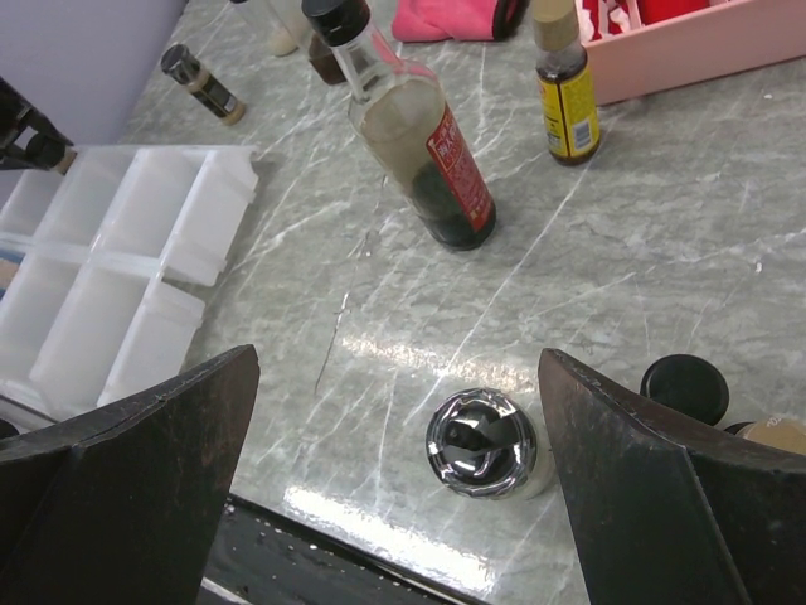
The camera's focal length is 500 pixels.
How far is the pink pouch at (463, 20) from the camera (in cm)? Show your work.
Physical size: about 14.4 cm
Endpoints: (393, 20), (518, 20)
Size in pixels = 518 - 393 = 125 px
Distance = focal length * physical size / size in pixels = 500 * 14.4 / 125 = 57.6 cm
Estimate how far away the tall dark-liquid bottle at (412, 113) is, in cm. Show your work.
Physical size: about 6.0 cm
Endpoints: (361, 137), (445, 98)
Size in pixels = sqrt((445 - 361)^2 + (137 - 98)^2) = 93 px
Distance = focal length * physical size / size in pixels = 500 * 6.0 / 93 = 32.3 cm
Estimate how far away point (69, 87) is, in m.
0.74
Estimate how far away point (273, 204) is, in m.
0.58
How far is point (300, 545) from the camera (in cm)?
41.8
